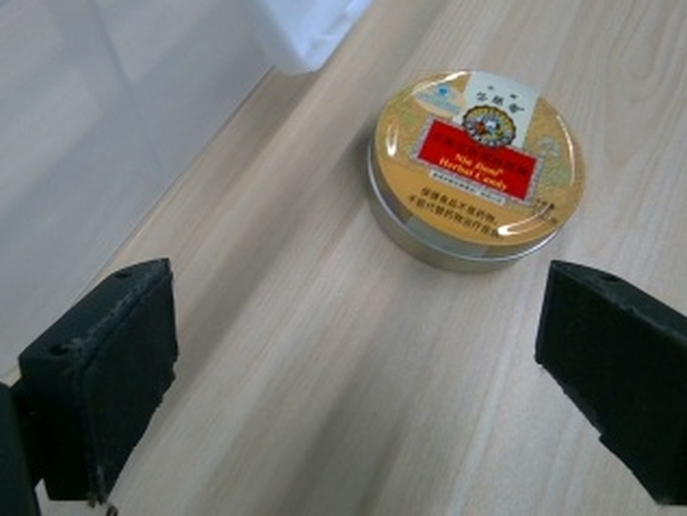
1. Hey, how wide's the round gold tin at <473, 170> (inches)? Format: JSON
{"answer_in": 2.8}
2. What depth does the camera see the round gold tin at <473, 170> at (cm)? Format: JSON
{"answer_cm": 15.2}
